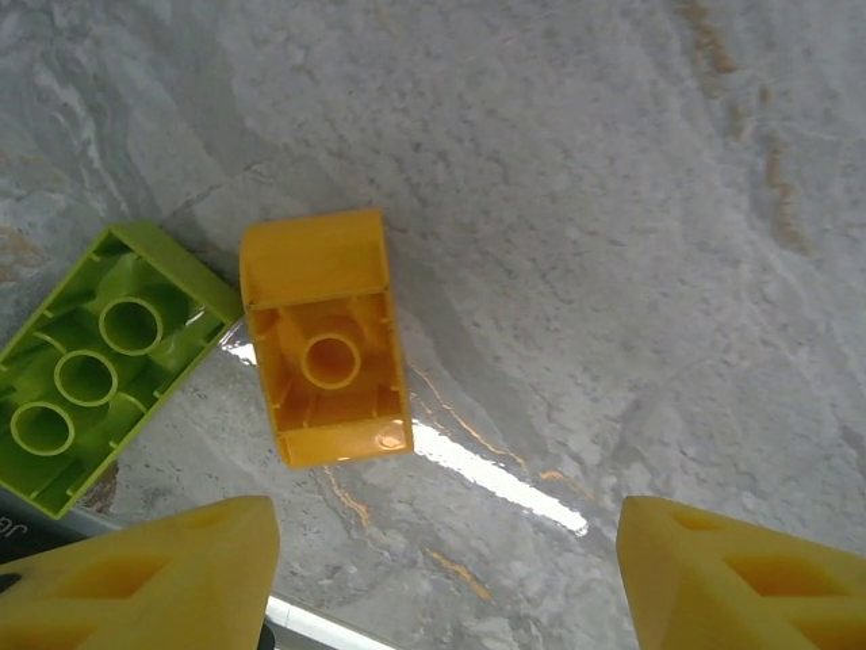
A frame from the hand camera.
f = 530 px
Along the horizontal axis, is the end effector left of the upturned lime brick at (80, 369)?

no

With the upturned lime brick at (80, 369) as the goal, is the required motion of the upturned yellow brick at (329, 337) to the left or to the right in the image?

left

